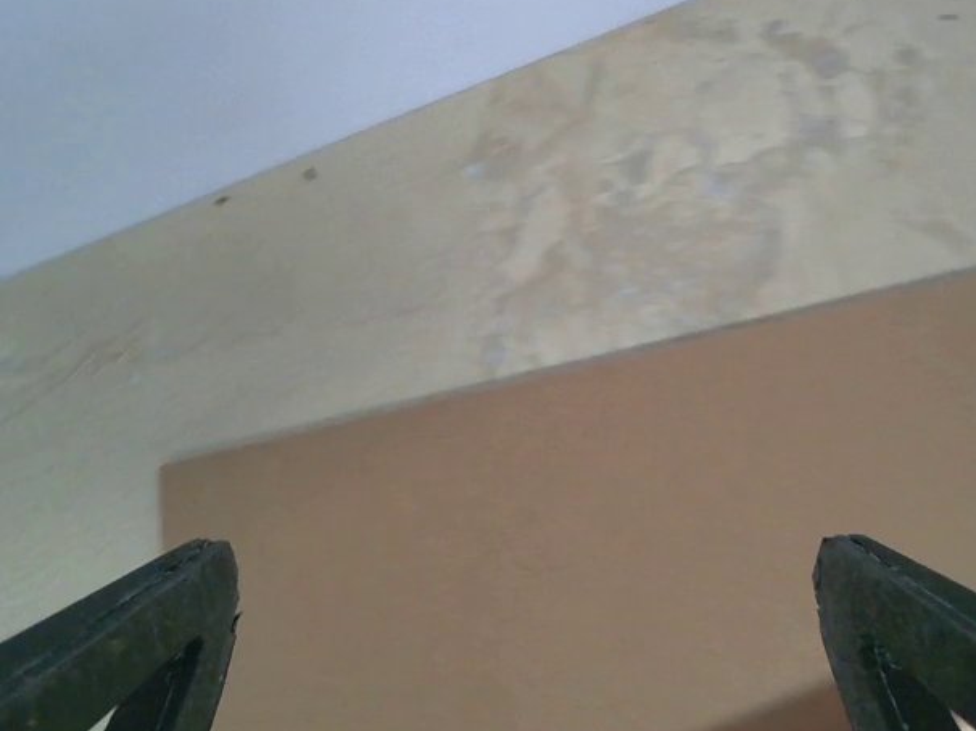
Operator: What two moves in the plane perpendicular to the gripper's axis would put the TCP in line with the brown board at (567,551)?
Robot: 1.6 cm to the right / 9.0 cm down
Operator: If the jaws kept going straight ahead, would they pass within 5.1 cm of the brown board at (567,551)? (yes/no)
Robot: No
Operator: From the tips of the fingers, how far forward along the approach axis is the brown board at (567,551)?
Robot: 10.1 cm
